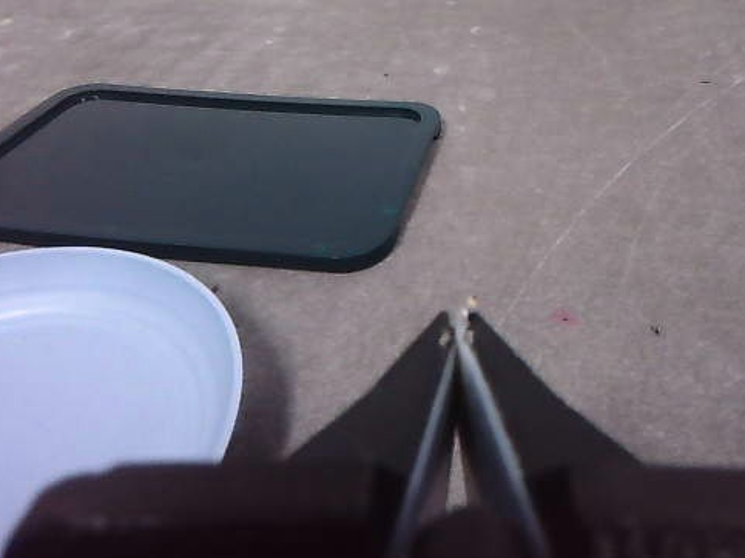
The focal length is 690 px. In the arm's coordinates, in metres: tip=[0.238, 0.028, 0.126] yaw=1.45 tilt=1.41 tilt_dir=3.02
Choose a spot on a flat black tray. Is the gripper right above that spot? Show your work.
Flat black tray: at (198, 174)
Where the gripper would land: below the image
Offset right in the image ≈ -0.146 m
Offset up in the image ≈ 0.253 m
Image right, in the arm's axes = (cos(yaw), sin(yaw)) = (cos(1.45), sin(1.45)) = (0.121, 0.993)
Image up, in the arm's axes = (-sin(yaw), cos(yaw)) = (-0.993, 0.121)
Move = offset right × image right + offset up × image up = -0.146 × (0.121, 0.993) + 0.253 × (-0.993, 0.121) = (-0.269, -0.114) m
Goal = tip + move = (0.238, 0.028) + (-0.269, -0.114) = (-0.031, -0.086) m
Distance to move = √((-0.269)² + (-0.114)²) = 0.292 m
Lined up (within 0.02 m)? 0.292 ≥ 0.02, so no
